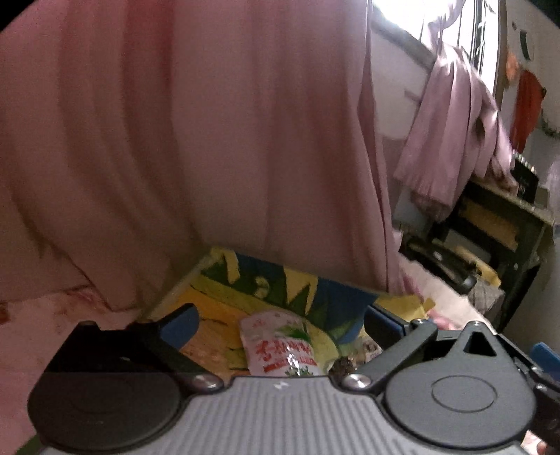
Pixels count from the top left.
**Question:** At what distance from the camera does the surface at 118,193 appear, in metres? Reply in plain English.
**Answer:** That's 0.309 meters.

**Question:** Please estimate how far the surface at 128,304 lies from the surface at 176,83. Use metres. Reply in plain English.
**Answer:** They're about 0.277 meters apart.

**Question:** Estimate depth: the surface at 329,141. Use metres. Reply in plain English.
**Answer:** Looks like 0.320 meters.

